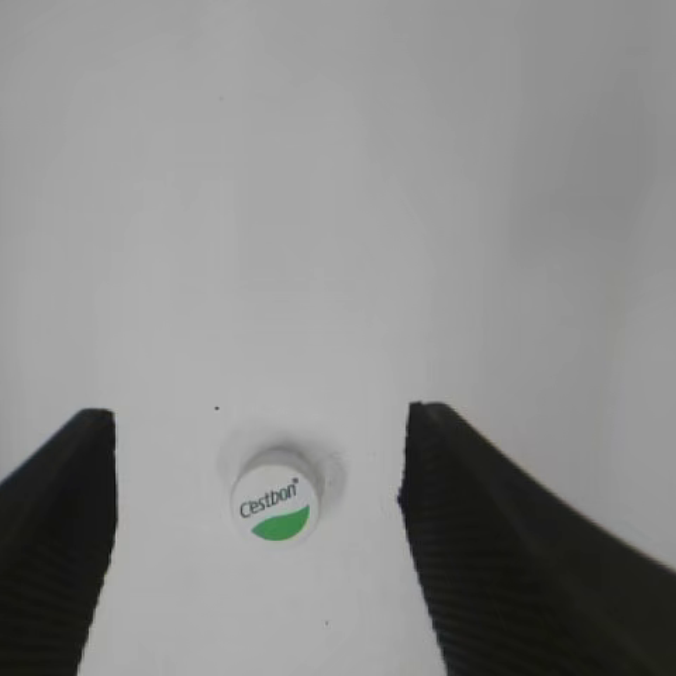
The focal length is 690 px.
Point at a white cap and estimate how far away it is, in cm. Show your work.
Pixel: (275, 499)
Edges: (275, 448), (275, 545)
Apparent size = 545 - 448 = 97 px
True size ≈ 3.3 cm
Depth = focal length * true size / apparent size = 690 * 3.3 / 97 = 23.5 cm
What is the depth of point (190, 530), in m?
0.243
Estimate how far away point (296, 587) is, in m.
0.241
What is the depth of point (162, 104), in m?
0.221
